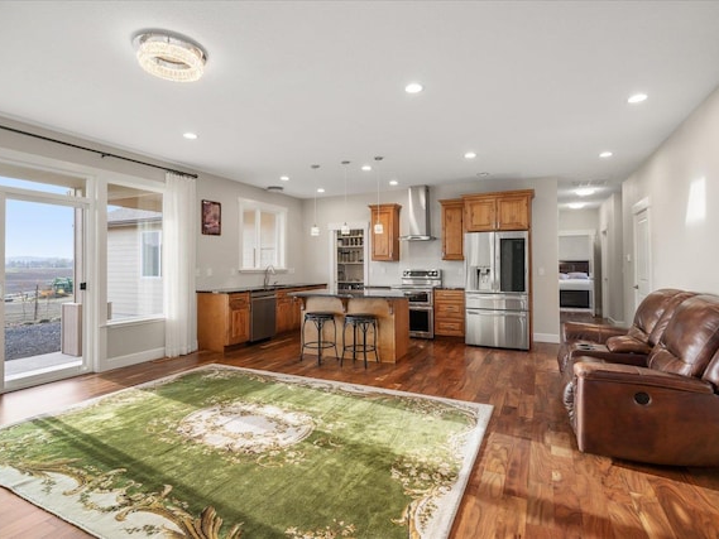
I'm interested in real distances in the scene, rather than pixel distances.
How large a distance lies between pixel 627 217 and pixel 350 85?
5.82 m

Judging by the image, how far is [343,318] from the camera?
5.40 meters

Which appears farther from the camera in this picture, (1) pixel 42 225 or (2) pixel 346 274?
(2) pixel 346 274

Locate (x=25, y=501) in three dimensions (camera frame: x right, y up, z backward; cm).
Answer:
(-187, -130, -212)

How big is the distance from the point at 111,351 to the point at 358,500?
13.9 feet

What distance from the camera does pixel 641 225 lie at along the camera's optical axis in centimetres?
553

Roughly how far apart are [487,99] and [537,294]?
4146mm

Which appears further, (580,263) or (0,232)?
(580,263)

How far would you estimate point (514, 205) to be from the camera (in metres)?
5.99

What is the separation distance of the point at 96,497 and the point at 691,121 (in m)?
5.81

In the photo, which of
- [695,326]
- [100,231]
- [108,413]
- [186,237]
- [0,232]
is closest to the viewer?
[695,326]

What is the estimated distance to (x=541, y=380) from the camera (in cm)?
425

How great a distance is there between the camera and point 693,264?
370cm

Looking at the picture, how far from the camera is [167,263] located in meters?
5.51

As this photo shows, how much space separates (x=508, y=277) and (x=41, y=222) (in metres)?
6.26

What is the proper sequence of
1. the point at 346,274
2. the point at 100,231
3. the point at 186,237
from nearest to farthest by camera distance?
1. the point at 100,231
2. the point at 186,237
3. the point at 346,274

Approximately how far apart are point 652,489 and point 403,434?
1553 mm

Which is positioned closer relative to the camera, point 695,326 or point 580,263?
point 695,326

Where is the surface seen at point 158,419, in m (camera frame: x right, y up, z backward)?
(-1.70, -1.28, -3.18)

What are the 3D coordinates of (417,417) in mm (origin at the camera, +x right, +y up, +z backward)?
(505, -1277, -3203)

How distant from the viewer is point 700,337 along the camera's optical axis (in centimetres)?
249

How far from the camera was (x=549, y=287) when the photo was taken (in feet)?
21.0

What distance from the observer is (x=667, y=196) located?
437 cm
